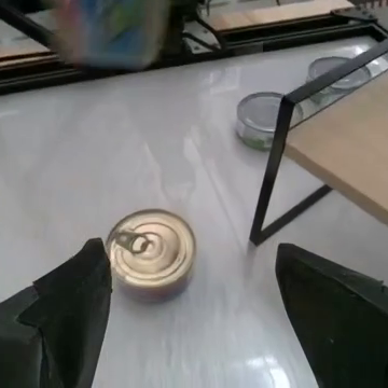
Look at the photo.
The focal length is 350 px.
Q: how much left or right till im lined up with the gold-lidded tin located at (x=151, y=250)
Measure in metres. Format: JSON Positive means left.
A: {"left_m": 0.022}
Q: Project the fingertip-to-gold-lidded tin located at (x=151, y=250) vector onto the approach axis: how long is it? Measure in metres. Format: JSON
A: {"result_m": 0.195}
